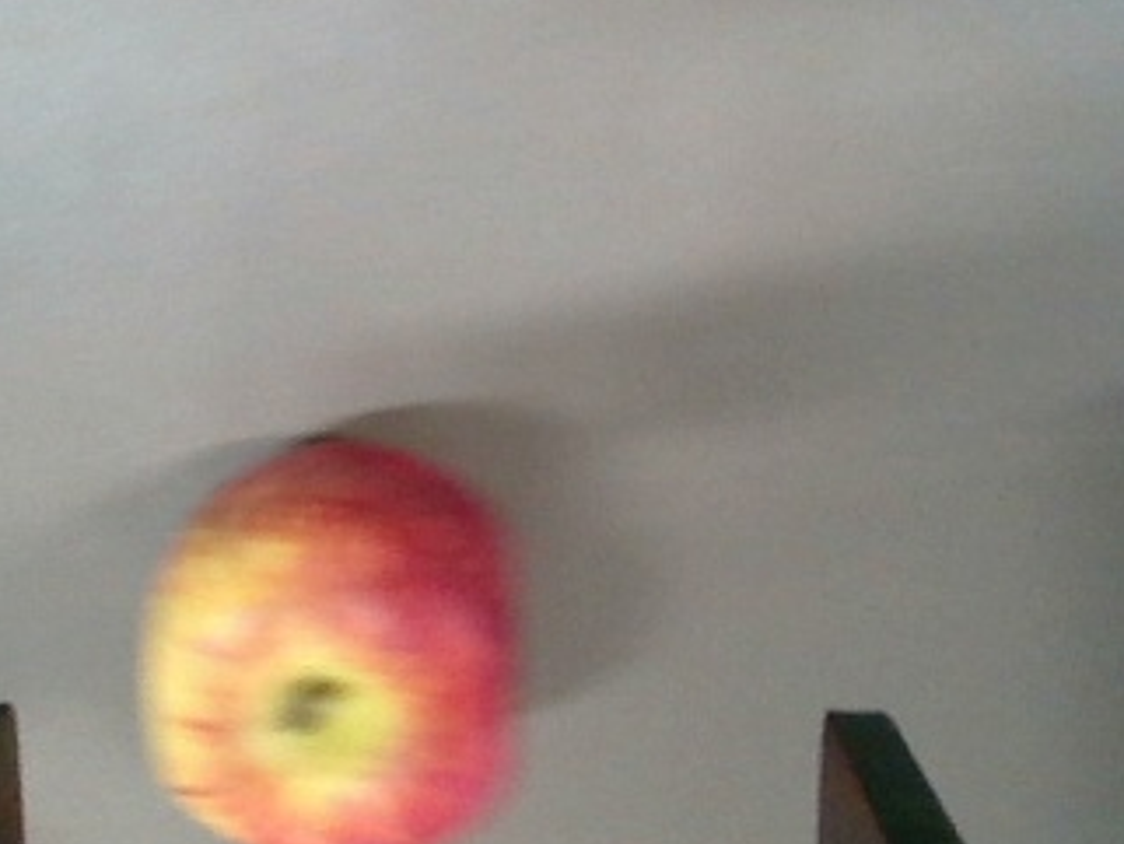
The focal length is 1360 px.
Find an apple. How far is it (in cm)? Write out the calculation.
Pixel: (327, 621)
Edges: (141, 654), (516, 654)
Span in pixels = 516 − 141 = 375 px
Actual span ≈ 6.4 cm
Distance = focal length × actual span / span in pixels = 1360 × 6.4 / 375 = 23.2 cm
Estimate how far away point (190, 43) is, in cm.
26.7
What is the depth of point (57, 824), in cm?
30.2
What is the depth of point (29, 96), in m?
0.270
